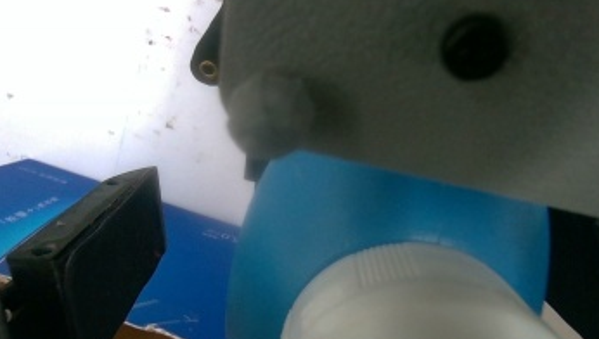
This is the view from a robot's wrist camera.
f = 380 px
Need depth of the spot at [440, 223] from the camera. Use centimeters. 6.3 centimetres
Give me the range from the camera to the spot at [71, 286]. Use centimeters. 6.6 centimetres
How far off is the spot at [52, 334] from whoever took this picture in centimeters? 6.7 centimetres
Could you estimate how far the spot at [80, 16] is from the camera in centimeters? 32.9 centimetres
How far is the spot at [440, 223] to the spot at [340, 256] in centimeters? 1.7 centimetres
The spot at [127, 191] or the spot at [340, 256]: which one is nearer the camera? the spot at [340, 256]
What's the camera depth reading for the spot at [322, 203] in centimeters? 6.7 centimetres
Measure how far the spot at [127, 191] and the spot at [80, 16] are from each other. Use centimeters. 32.2 centimetres
